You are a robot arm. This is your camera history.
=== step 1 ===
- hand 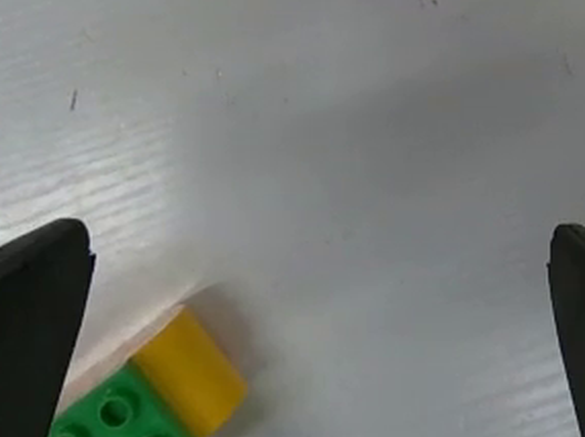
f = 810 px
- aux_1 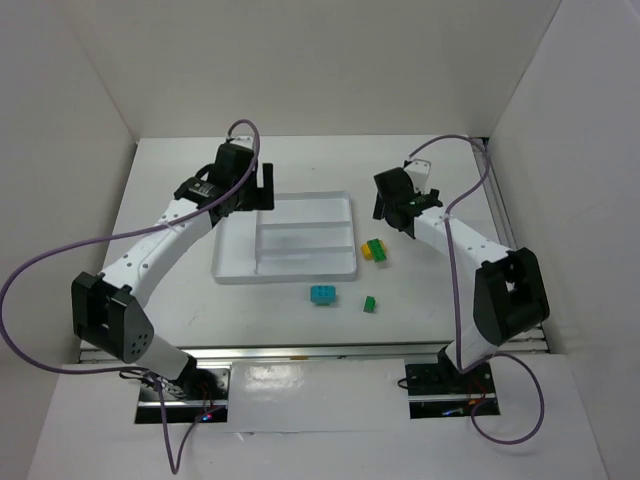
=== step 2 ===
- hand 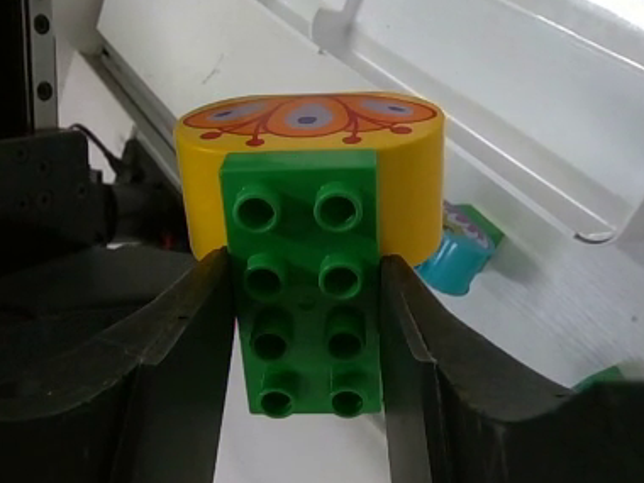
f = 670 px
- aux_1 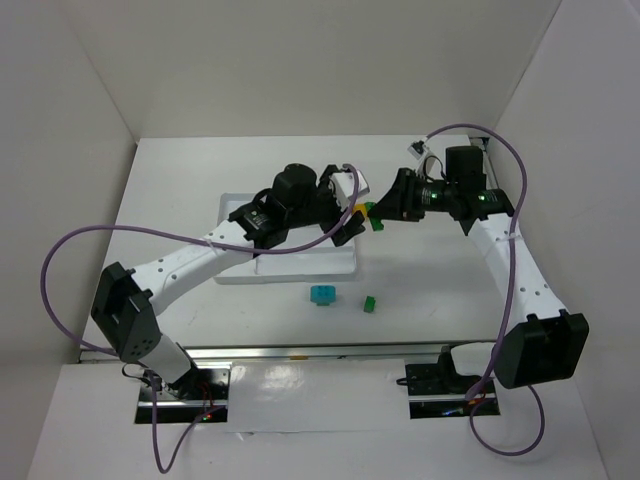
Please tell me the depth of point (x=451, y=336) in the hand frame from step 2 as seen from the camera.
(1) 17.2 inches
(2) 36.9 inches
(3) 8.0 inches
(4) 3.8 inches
4
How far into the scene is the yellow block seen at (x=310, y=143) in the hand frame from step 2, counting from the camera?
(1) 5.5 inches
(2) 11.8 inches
1
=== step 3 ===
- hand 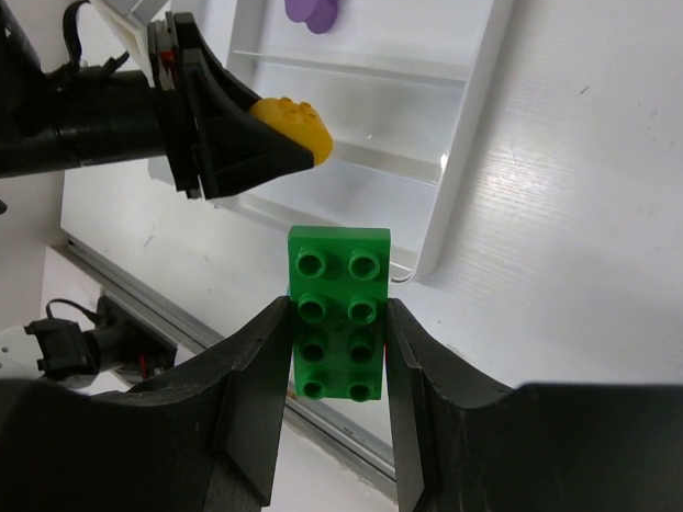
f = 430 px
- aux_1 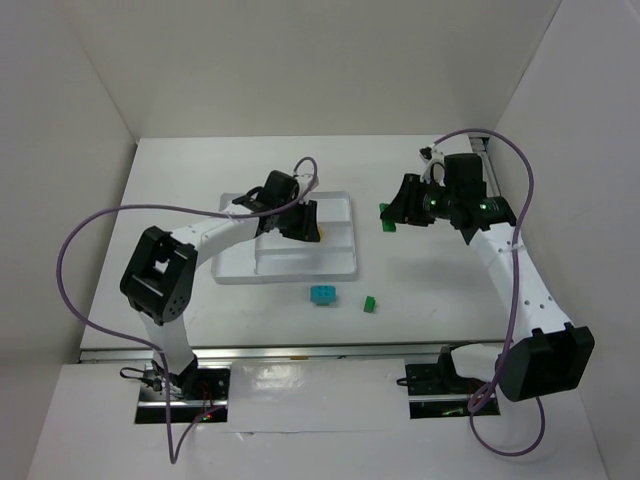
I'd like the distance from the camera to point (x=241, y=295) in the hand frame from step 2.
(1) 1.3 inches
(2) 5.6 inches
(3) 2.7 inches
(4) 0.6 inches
2
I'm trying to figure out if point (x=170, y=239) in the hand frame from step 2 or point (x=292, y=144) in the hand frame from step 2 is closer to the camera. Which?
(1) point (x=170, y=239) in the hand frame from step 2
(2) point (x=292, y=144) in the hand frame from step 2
2
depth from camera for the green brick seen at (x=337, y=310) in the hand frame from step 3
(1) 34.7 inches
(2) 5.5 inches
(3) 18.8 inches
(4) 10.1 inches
2
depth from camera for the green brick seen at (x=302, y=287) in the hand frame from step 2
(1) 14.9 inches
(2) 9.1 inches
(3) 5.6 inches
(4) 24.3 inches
3
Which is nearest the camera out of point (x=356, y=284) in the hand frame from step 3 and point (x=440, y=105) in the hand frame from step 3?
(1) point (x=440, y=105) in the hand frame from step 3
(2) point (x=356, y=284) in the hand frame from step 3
2
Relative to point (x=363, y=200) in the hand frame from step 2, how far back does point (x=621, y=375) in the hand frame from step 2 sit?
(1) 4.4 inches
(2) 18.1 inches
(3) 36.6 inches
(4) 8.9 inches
4
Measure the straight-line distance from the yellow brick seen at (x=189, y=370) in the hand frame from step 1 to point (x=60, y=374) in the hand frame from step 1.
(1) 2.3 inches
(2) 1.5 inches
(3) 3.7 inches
3
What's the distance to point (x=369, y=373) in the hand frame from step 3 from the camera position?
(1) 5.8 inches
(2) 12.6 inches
1
